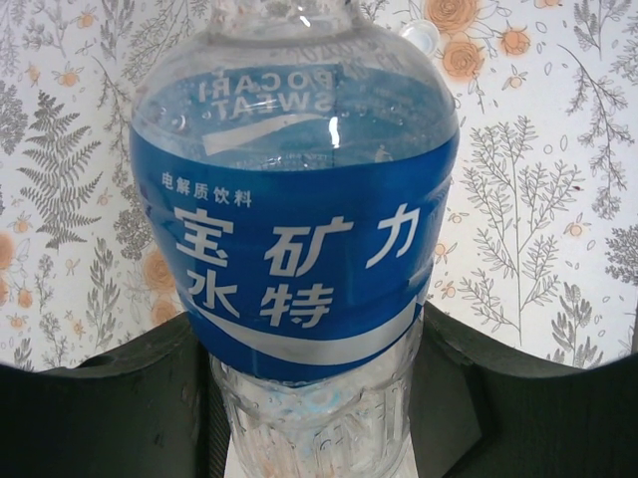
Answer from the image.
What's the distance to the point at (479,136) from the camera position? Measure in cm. Estimated at 29.6 cm.
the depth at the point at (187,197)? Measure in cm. About 5.9 cm from the camera.
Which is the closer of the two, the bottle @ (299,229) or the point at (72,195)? The bottle @ (299,229).
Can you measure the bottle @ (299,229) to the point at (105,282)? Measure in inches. The distance is about 14.8 in.
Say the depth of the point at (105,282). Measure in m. Depth: 0.373 m.
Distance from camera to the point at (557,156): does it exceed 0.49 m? No
